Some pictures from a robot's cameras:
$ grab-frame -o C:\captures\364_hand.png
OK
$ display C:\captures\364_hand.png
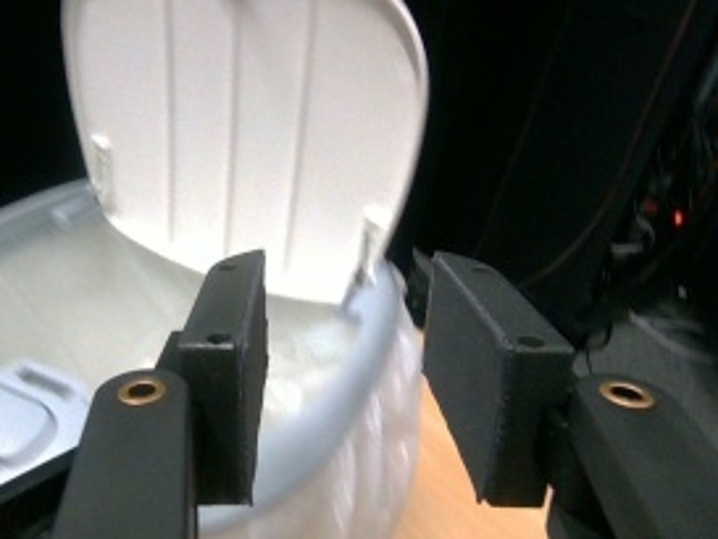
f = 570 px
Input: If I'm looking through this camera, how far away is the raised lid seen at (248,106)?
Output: 24.5 cm.
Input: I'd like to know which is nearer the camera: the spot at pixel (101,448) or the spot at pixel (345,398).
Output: The spot at pixel (101,448).
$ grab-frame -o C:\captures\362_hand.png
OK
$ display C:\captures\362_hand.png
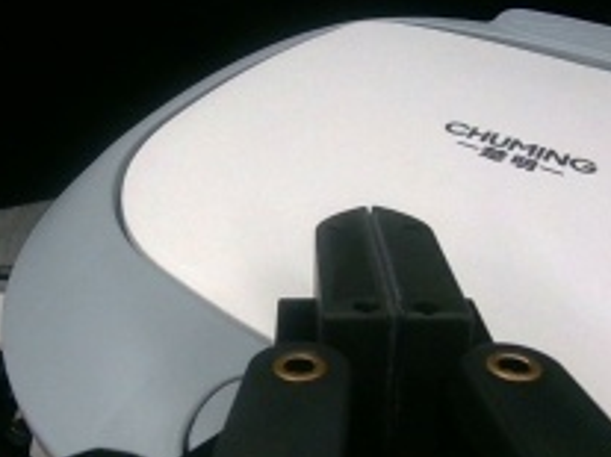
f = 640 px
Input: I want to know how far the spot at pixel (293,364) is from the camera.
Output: 7.3 cm.
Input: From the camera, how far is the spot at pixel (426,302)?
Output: 8.1 cm.
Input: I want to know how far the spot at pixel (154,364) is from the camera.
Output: 10.9 cm.
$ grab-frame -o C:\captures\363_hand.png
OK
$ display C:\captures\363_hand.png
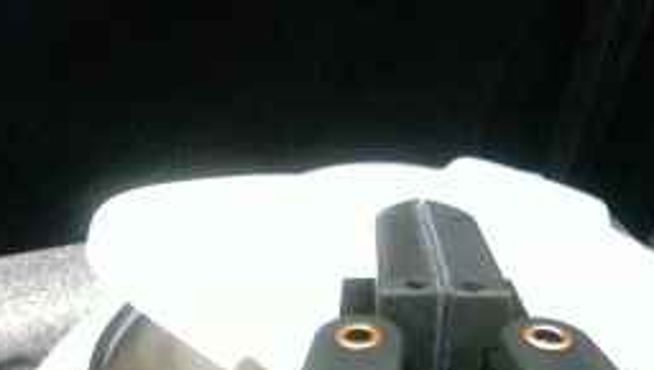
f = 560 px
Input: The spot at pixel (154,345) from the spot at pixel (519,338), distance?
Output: 14.8 cm.
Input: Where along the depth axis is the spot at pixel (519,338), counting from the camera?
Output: 7.0 cm.
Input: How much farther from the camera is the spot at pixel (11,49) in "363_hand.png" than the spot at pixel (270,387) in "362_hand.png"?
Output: 91.7 cm.
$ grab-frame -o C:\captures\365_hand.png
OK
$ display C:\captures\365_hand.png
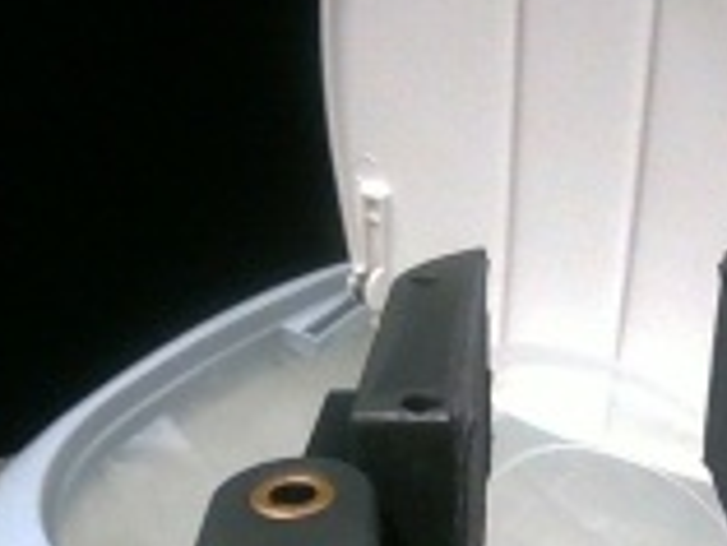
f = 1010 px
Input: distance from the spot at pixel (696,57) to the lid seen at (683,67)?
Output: 0.4 cm.
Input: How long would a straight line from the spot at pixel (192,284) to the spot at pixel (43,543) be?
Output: 108.8 cm.
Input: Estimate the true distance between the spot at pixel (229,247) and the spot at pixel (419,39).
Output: 101.7 cm.
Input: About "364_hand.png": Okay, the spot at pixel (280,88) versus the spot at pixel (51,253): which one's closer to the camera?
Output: The spot at pixel (280,88).
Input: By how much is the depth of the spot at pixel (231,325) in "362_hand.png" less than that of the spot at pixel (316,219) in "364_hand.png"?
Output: 14.5 cm.
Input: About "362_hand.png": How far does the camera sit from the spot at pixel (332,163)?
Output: 15.9 cm.
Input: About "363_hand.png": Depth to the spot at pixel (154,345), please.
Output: 18.8 cm.
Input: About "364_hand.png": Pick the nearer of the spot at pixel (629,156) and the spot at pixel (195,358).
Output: The spot at pixel (195,358).
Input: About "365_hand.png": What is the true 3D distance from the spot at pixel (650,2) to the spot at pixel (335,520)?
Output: 17.0 cm.
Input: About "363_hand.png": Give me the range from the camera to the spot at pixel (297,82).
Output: 115.5 cm.
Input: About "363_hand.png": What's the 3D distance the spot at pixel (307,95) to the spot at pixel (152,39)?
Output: 31.9 cm.
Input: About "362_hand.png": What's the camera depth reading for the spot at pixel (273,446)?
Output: 6.0 cm.
